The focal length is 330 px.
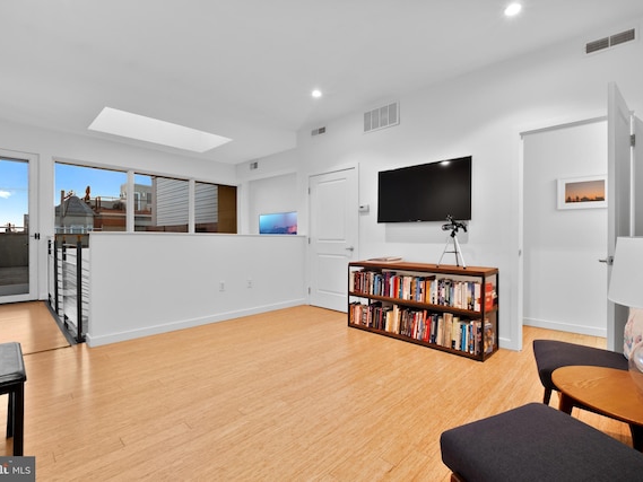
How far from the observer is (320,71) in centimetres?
346

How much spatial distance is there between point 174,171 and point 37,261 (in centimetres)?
277

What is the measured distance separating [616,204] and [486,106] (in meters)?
1.76

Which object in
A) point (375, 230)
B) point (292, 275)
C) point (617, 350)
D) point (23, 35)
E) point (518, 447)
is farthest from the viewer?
point (292, 275)

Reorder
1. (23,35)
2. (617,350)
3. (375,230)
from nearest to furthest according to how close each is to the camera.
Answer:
1. (617,350)
2. (23,35)
3. (375,230)

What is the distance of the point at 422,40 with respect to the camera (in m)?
2.89

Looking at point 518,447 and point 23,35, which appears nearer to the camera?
point 518,447

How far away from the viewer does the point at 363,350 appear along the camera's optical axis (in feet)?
10.2

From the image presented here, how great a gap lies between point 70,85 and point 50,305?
10.5 feet

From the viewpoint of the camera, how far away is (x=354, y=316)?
3902 millimetres

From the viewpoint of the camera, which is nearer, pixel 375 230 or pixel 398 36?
pixel 398 36

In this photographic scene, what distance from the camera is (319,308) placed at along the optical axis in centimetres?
486

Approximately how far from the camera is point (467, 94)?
3.45 m

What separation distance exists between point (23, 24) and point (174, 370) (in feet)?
10.0

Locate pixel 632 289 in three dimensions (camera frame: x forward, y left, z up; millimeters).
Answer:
(1159, -1077, -169)

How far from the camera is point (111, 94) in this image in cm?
400

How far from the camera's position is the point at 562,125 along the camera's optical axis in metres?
2.88

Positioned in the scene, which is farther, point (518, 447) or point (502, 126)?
point (502, 126)

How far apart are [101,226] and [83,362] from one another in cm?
404

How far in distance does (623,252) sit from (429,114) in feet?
9.44

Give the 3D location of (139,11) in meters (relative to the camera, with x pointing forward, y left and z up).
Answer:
(2.51, 1.39, 1.75)

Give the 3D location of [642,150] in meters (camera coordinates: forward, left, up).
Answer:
(2.52, -2.41, 0.68)

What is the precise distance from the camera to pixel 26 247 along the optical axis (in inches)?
205
